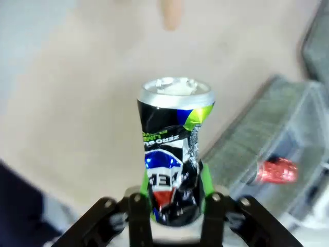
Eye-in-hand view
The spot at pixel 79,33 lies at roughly 7 inches from the camera.
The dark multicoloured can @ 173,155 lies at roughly 4 inches from the camera.
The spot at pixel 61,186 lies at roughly 9 inches from the camera.
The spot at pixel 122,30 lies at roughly 8 inches from the camera.
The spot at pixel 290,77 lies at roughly 11 inches from the camera.
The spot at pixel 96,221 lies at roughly 3 inches from the camera.
